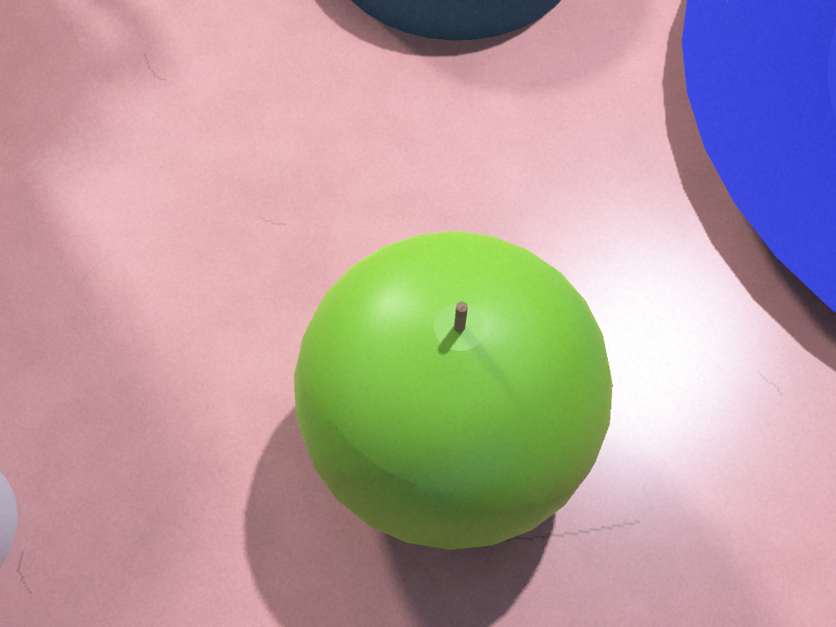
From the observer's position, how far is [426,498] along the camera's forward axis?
0.222 m

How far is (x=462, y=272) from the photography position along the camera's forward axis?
0.229m

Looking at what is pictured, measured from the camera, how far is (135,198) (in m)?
0.320

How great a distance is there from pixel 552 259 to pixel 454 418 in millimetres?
110

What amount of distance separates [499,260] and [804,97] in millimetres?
157

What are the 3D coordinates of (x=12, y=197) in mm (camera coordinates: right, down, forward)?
(-129, -37, 320)

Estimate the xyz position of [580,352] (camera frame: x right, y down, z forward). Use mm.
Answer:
(37, 9, 229)

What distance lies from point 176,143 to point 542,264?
0.147 meters

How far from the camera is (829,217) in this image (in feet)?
1.006

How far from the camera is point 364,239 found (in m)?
0.314

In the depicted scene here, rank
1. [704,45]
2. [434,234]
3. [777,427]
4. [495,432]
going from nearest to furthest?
[495,432] → [434,234] → [777,427] → [704,45]

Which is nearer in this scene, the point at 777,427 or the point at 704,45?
the point at 777,427

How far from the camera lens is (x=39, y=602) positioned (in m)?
0.265

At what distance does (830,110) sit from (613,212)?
0.274 ft

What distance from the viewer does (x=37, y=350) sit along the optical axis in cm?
29.7

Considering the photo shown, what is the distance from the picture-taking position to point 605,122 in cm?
33.5

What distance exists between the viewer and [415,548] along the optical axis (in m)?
0.273

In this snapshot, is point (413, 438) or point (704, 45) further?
point (704, 45)

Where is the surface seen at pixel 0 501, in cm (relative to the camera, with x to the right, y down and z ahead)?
(-11.0, 4.9, 26.4)

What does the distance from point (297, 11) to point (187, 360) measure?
137mm

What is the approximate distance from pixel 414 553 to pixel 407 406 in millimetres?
71

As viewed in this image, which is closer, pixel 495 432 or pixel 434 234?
pixel 495 432

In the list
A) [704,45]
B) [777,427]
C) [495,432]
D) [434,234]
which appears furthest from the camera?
[704,45]
